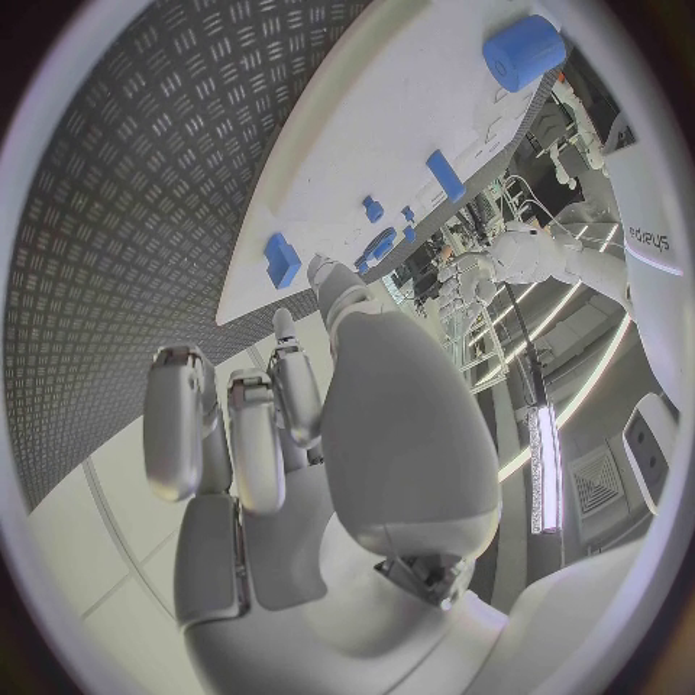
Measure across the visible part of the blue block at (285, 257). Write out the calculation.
True size ≈ 2.1 cm
Edges: (268, 267), (296, 252)
Size in the image = √((296 − 268)² + (267 − 252)²) = 32 px
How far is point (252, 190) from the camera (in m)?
0.085
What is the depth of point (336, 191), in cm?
10.3
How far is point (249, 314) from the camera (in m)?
0.209
